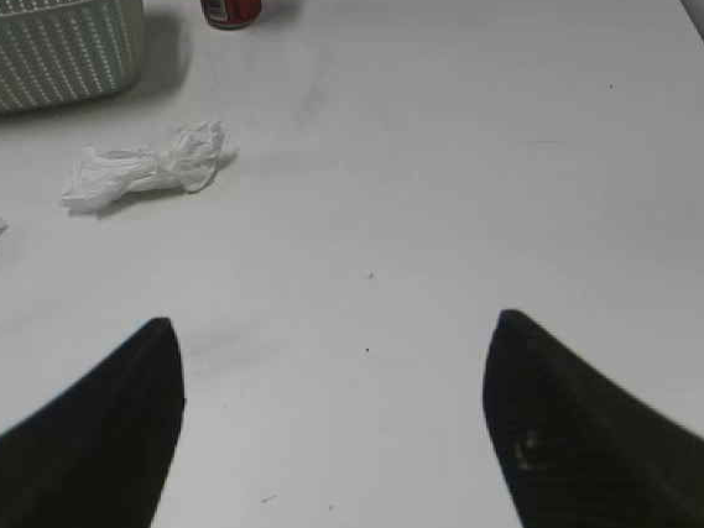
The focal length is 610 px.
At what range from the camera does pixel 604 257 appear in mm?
383

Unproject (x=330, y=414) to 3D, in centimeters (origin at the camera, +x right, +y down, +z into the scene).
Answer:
(-1.1, 8.0, 32.8)

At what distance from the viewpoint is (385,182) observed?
16.80 inches

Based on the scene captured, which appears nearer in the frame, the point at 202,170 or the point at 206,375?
the point at 206,375

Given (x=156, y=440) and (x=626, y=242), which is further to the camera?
(x=626, y=242)

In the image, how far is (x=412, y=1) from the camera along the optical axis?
560mm

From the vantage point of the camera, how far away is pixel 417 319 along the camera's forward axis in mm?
361

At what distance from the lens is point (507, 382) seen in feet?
0.36

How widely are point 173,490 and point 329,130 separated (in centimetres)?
27.2

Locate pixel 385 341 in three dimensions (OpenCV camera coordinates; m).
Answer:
(0.019, 0.045, 0.352)

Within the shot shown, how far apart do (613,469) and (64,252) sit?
1.285 feet

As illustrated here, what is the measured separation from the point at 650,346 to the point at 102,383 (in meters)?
0.33

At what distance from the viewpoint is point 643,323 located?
355mm

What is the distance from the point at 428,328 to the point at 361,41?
0.951 ft

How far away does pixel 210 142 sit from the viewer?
427 millimetres

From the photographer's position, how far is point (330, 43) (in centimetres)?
52.6

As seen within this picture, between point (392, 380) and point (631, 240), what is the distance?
0.594 ft

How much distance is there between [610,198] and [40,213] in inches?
15.30

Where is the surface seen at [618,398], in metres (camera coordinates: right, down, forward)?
(0.038, 0.019, 0.088)

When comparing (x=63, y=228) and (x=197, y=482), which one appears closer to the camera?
(x=197, y=482)

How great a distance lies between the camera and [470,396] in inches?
13.07

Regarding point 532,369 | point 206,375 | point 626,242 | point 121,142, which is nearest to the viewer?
point 532,369

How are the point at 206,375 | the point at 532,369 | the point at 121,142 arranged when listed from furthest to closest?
the point at 121,142, the point at 206,375, the point at 532,369
